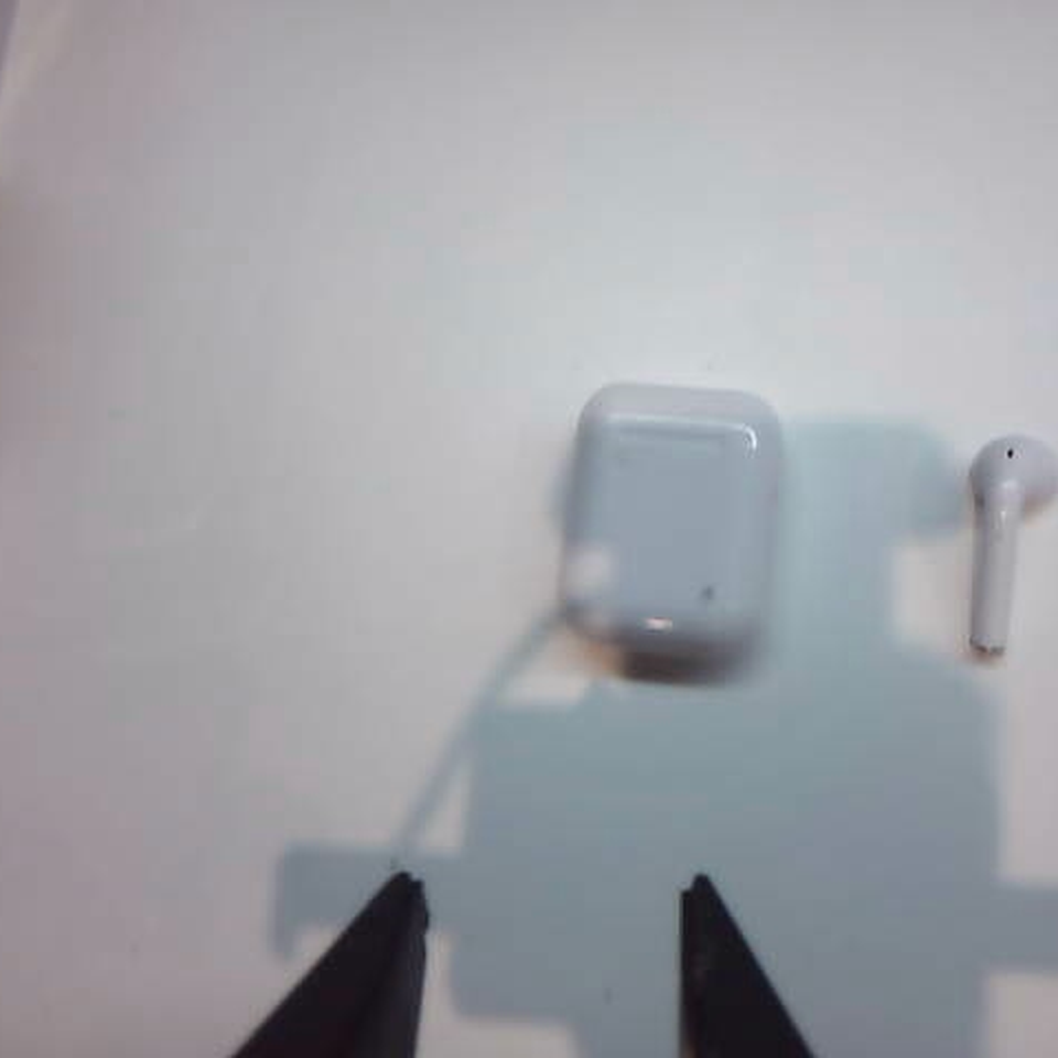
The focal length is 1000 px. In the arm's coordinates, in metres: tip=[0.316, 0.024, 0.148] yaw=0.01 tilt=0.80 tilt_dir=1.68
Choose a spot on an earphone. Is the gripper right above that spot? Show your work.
Earphone: pixel (1003, 538)
Where the gripper would land: (671, 842)
Gap right in the image ~ 0.070 m
Gap up in the image ~ 0.061 m
Image right, in the arm's axes = (cos(yaw), sin(yaw)) = (cos(0.01), sin(0.01)) = (1.000, 0.010)
Image up, in the arm's axes = (-sin(yaw), cos(yaw)) = (-0.010, 1.000)
Move = gap right * image right + gap up * image up = 0.070 * (1.000, 0.010) + 0.061 * (-0.010, 1.000) = (0.069, 0.062) m
Goal = tip + move = (0.316, 0.024) + (0.069, 0.062) = (0.385, 0.086) m
Distance to move = sqrt(0.069**2 + 0.062**2) = 0.093 m
Lined up (within 0.02 m)? 0.093 >= 0.02, so no
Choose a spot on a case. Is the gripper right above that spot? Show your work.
Case: pixel (673, 530)
Where the gripper would land: (671, 842)
Gap right in the image ~ 0.002 m
Gap up in the image ~ 0.061 m
Image right, in the arm's axes = (cos(yaw), sin(yaw)) = (cos(0.01), sin(0.01)) = (1.000, 0.010)
Image up, in the arm's axes = (-sin(yaw), cos(yaw)) = (-0.010, 1.000)
Move = gap right * image right + gap up * image up = 0.002 * (1.000, 0.010) + 0.061 * (-0.010, 1.000) = (0.001, 0.061) m
Goal = tip + move = (0.316, 0.024) + (0.001, 0.061) = (0.317, 0.085) m
Distance to move = sqrt(0.001**2 + 0.061**2) = 0.061 m
Lined up (within 0.02 m)? 0.061 >= 0.02, so no
